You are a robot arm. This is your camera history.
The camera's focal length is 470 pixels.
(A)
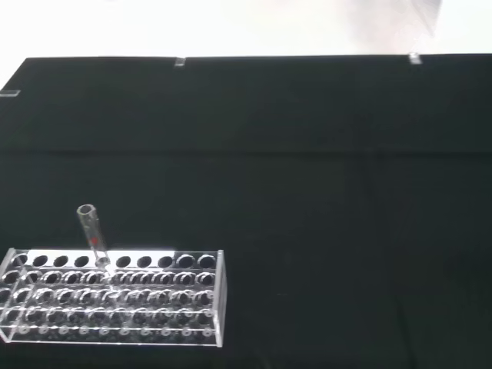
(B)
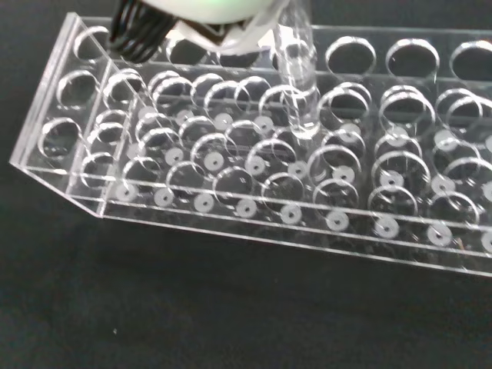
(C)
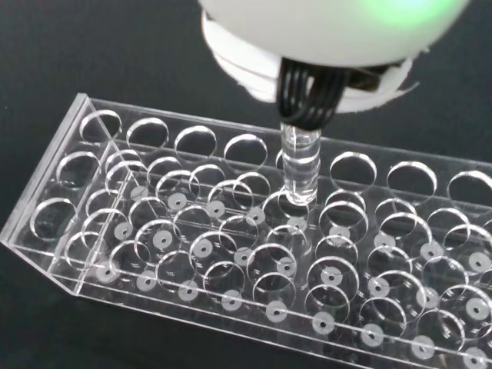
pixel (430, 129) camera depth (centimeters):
28.9
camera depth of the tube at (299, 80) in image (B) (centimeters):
20.8
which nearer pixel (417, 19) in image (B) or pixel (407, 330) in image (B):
pixel (407, 330) in image (B)
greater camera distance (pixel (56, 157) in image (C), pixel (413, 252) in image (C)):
pixel (413, 252) in image (C)
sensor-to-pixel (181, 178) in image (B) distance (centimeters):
26.1
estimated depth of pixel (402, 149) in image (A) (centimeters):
78.2
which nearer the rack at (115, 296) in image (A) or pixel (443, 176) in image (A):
rack at (115, 296) in image (A)
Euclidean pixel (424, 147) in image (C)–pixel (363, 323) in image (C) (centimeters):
11.4
